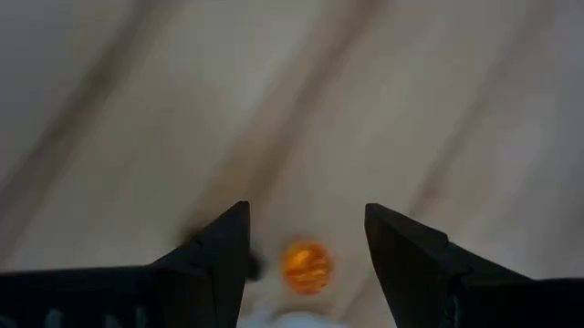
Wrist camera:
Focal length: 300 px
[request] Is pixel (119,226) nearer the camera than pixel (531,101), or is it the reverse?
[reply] pixel (119,226)
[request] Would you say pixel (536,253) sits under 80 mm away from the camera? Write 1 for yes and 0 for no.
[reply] 0
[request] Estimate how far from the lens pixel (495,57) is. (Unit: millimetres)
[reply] 154
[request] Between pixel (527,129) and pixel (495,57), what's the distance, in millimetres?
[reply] 50
